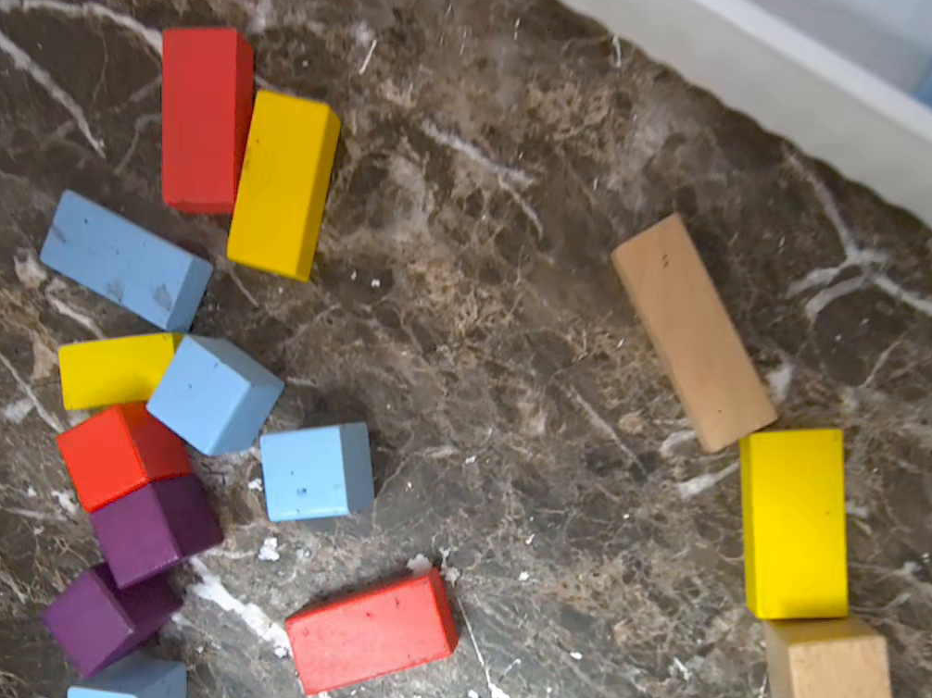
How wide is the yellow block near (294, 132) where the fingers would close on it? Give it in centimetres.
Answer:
3.2 centimetres
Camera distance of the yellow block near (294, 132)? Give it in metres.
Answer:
0.229 metres
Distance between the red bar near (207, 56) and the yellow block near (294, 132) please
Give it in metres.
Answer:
0.043 metres
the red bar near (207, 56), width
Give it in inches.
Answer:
1.3 inches
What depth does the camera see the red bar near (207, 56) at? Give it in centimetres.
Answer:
23.1 centimetres
